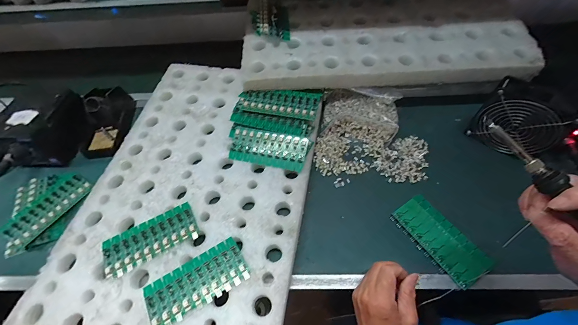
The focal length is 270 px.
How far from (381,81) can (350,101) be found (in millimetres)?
70

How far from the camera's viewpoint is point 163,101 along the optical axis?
0.570 metres

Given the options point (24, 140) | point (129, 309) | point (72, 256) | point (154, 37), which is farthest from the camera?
point (154, 37)

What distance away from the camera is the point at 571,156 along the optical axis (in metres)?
0.472

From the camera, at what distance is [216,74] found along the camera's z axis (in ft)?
1.988

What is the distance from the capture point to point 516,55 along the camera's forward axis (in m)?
0.489

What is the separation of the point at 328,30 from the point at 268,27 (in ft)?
0.404

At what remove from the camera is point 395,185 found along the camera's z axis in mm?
477

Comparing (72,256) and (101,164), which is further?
(101,164)

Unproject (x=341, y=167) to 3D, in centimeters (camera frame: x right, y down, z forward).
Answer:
(9.8, 1.0, 49.6)

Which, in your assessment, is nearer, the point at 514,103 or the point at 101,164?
the point at 514,103

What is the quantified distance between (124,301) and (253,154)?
0.287 m

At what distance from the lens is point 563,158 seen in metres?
0.475

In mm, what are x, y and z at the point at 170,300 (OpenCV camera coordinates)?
(-161, 188, 363)

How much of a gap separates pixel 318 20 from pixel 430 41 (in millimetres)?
228

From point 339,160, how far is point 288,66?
0.670 ft

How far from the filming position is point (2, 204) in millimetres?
520

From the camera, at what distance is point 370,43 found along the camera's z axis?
51.5 cm

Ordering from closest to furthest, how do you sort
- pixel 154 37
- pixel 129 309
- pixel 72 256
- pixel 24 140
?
pixel 129 309 → pixel 72 256 → pixel 24 140 → pixel 154 37

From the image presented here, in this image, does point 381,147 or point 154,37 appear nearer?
point 381,147

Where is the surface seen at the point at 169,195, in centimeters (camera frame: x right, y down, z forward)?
(-20.3, 5.7, 45.4)

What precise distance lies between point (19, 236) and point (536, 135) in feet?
2.865

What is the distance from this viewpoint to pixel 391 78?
19.92 inches
